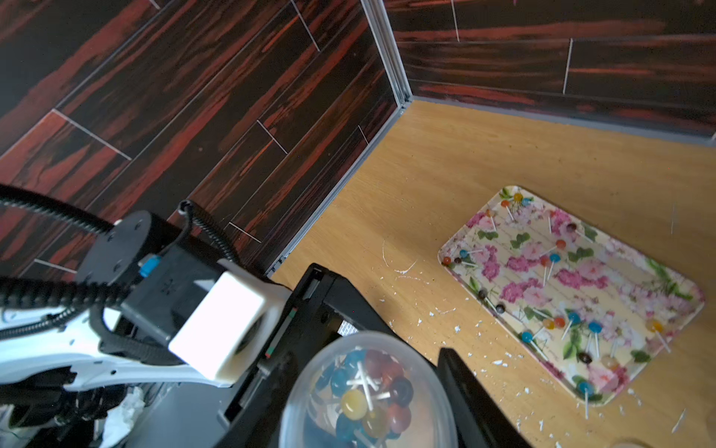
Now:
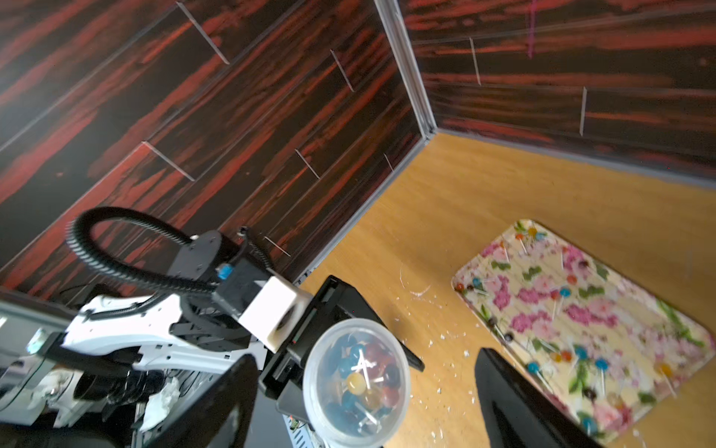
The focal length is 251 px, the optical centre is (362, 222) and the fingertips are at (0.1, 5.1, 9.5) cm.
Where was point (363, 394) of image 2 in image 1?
[363, 418]
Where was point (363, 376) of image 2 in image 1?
[363, 393]
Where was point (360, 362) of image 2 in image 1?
[359, 376]
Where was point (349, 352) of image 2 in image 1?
[343, 361]
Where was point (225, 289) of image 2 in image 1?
[144, 297]
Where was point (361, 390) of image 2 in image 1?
[361, 413]
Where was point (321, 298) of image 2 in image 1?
[302, 294]
